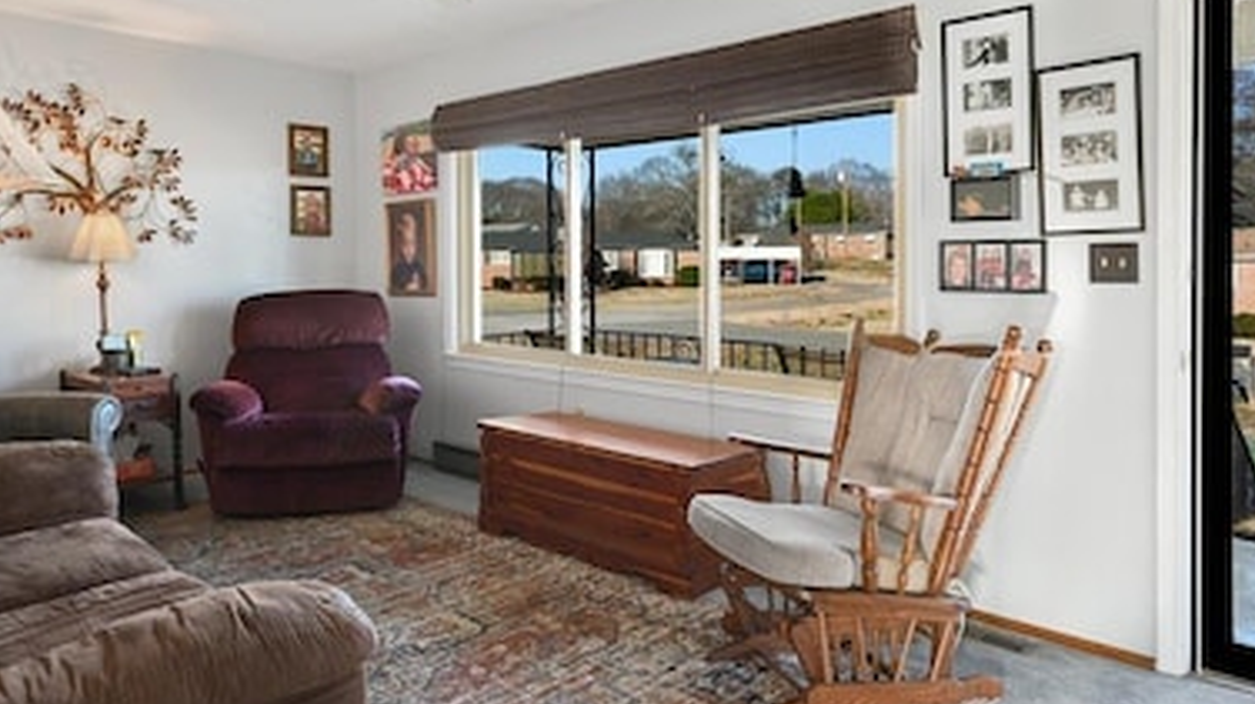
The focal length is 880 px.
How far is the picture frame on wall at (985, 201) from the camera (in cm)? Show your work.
Edge pixels: (948, 197), (1021, 197)
True span ≈ 24.9 cm
Span in the image = 1021 - 948 = 73 px
Distance = focal length × true span / span in the image = 880 × 24.9 / 73 = 300.2 cm
